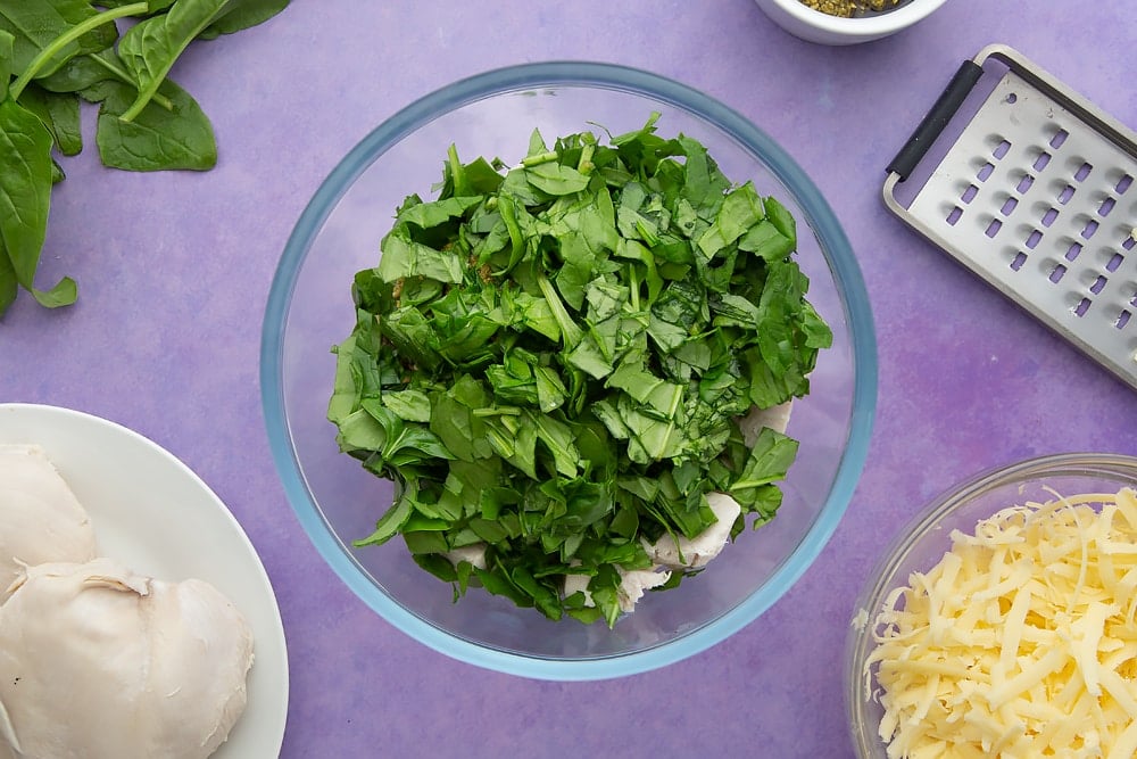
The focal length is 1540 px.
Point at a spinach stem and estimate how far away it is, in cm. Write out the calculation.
Pixel: (131, 81)
Edge pixels: (91, 56), (173, 108)
Apparent span = sqrt((173 - 91)^2 + (108 - 56)^2) = 97 px
Actual span ≈ 4.2 cm
Depth = focal length * actual span / apparent span = 1540 * 4.2 / 97 = 66.7 cm
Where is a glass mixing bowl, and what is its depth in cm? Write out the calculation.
Pixel: (365, 495)
Edge pixels: (342, 163), (774, 600)
Apparent span = sqrt((774 - 342)^2 + (600 - 163)^2) = 614 px
Actual span ≈ 24.3 cm
Depth = focal length * actual span / apparent span = 1540 * 24.3 / 614 = 60.9 cm
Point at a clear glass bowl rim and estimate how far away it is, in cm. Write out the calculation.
Pixel: (624, 84)
Edge pixels: (333, 171), (820, 549)
Apparent span = sqrt((820 - 333)^2 + (549 - 171)^2) = 616 px
Actual span ≈ 23.9 cm
Depth = focal length * actual span / apparent span = 1540 * 23.9 / 616 = 59.8 cm
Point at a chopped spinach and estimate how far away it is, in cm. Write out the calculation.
Pixel: (573, 363)
Edge pixels: (358, 544), (761, 196)
Apparent span = sqrt((761 - 358)^2 + (544 - 196)^2) = 532 px
Actual span ≈ 18.9 cm
Depth = focal length * actual span / apparent span = 1540 * 18.9 / 532 = 54.7 cm
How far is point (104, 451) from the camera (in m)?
0.650
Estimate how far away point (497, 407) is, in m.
0.536
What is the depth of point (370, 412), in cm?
54.4
